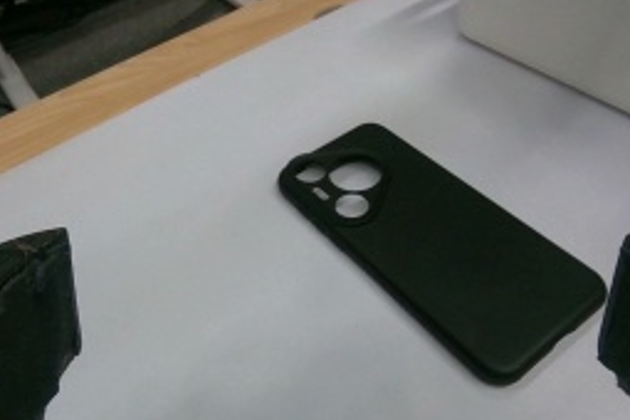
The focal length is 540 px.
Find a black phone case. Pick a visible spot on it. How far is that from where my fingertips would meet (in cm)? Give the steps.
Where the fingertips would meet: pixel (334, 268), depth ≈ 11.4 cm
Black phone case: pixel (495, 287), depth ≈ 24.3 cm
Forward = object depth − fingertip depth = 24.3 − 11.4 = 12.9 cm
Right of the fingertips ≈ 8.4 cm
Down from the fingertips ≈ 1.7 cm
Straight-line distance = √(forward² + right² + down²) = √(12.9² + 8.4² + 1.7²) = 15.5 cm
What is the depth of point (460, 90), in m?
0.353
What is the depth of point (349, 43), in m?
0.403
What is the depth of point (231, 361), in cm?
24.1
